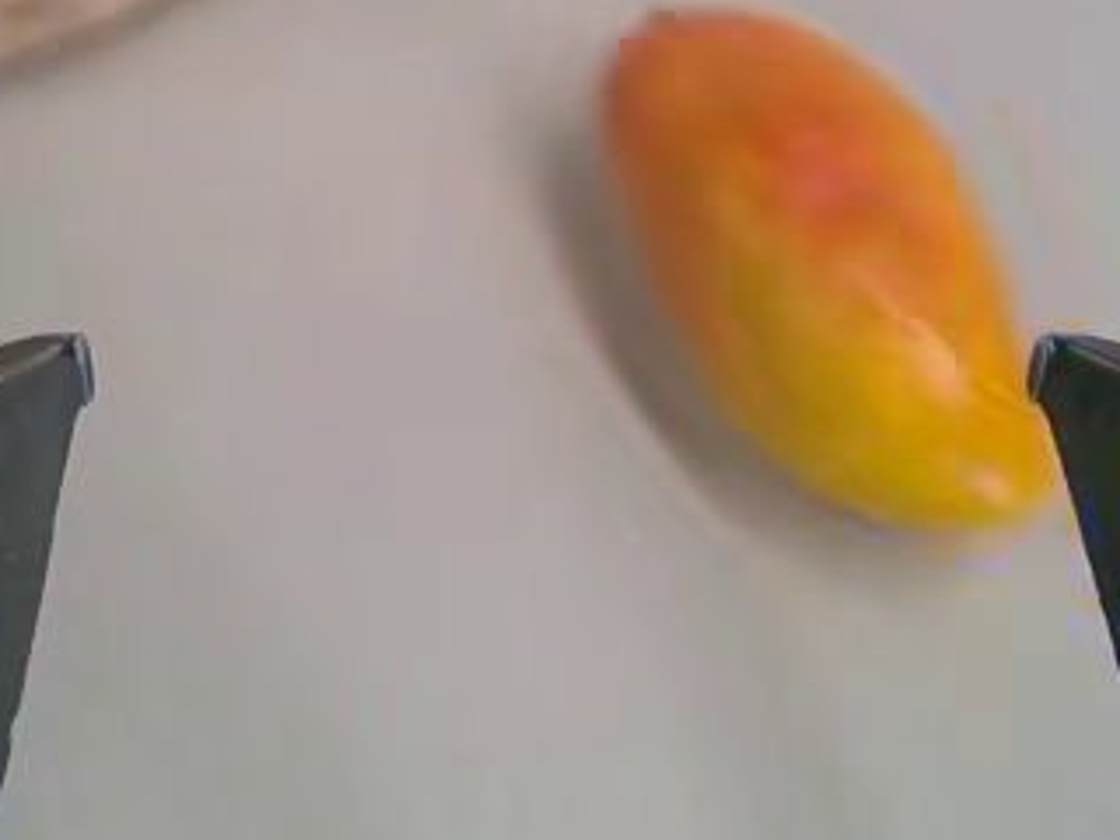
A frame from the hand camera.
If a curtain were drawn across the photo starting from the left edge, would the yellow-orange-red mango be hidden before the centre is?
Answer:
no
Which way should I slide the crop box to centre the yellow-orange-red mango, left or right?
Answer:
right
